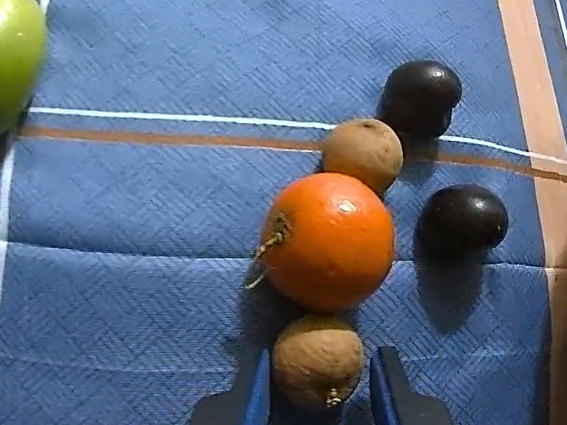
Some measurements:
Would a 4 cm slot accommodate the brown kiwi widthwise?
Answer: yes
What's the distance between the brown kiwi at x=318, y=359 and the blue cloth at x=174, y=26? (in cm) Round it. Reply in plain English.
Answer: I'd say 12 cm.
